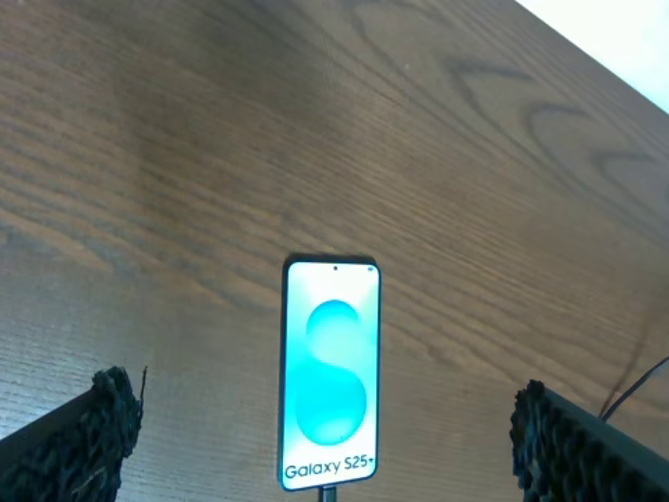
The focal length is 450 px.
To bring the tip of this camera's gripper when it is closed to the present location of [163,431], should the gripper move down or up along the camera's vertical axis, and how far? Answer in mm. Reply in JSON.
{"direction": "down", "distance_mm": 78}

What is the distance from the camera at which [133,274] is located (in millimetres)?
274

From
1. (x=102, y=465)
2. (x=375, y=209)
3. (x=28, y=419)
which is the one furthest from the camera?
(x=375, y=209)

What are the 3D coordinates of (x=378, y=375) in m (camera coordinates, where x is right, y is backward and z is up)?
(0.032, -0.337, -0.093)

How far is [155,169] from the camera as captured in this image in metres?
0.283

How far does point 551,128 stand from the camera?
1.471 feet

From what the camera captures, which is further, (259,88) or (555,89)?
(555,89)

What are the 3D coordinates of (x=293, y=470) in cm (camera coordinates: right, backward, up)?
(-2.8, -30.4, -14.8)

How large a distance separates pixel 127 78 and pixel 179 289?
135mm

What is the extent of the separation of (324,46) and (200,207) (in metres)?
0.156

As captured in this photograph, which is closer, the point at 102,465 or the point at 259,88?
the point at 102,465

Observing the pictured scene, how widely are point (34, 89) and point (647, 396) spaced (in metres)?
0.616

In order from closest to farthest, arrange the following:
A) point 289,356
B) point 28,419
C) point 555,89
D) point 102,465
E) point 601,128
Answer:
point 102,465, point 28,419, point 289,356, point 555,89, point 601,128

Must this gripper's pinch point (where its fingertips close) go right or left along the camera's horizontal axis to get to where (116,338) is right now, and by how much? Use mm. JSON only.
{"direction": "left", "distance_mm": 128}

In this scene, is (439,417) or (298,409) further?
(439,417)

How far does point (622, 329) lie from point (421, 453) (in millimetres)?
275

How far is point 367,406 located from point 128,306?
0.178 metres

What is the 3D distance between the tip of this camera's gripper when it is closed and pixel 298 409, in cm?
22.6

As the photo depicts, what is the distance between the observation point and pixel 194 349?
0.942 feet

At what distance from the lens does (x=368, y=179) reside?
1.153 feet

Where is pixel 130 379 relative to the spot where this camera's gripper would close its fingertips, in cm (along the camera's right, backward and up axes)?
(-12.0, -17.4, -4.4)

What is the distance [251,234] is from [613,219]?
0.395 m

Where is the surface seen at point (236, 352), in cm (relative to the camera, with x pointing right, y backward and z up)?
(-6.5, -29.9, -6.7)

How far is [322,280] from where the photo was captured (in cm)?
32.1

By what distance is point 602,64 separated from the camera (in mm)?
492

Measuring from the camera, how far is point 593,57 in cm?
48.6

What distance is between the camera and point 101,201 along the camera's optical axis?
0.880 ft
